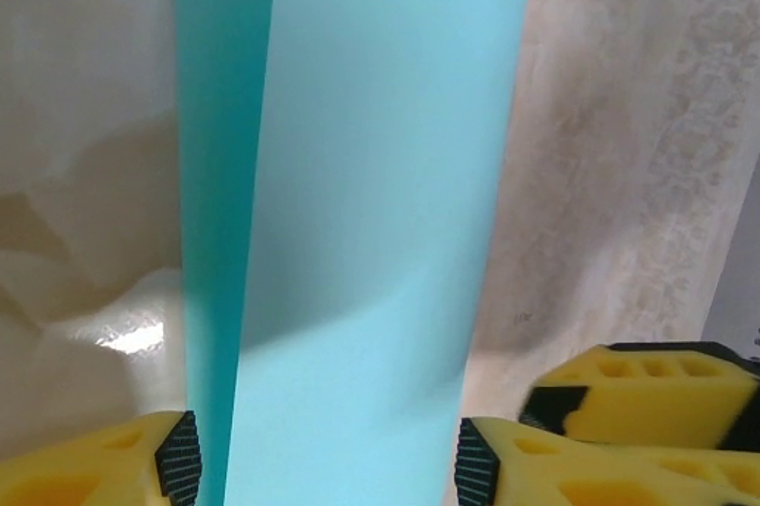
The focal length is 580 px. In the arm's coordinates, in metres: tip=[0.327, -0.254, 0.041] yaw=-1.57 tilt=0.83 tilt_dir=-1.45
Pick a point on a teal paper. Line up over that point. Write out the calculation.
Teal paper: at (328, 347)
Spot straight below the gripper: (236, 383)
Offset right in the picture ≈ 0.024 m
Offset up in the picture ≈ -0.003 m
Picture right, in the arm's axes = (cos(yaw), sin(yaw)) = (cos(-1.57), sin(-1.57)) = (0.001, -1.000)
Picture up, in the arm's axes = (-sin(yaw), cos(yaw)) = (1.000, 0.001)
Move = offset right · picture right + offset up · picture up = 0.024 · (0.001, -1.000) + (-0.003) · (1.000, 0.001) = (-0.003, -0.024) m
Target = tip + move = (0.327, -0.254) + (-0.003, -0.024) = (0.324, -0.278) m
Distance to move = √((-0.003)² + (-0.024)²) = 0.024 m
Lined up already (within 0.02 m)? 0.024 ≥ 0.02, so no
